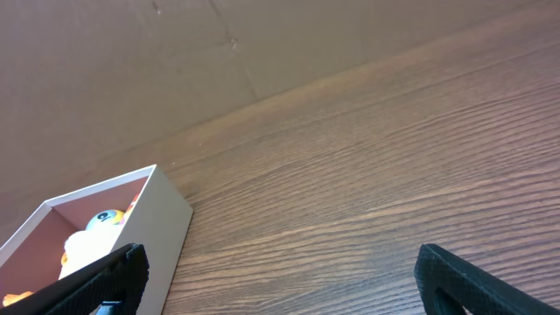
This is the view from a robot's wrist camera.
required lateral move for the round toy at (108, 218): Left.
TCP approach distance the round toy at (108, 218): 9 inches.
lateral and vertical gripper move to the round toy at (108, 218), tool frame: 9 inches to the left and 6 inches down.
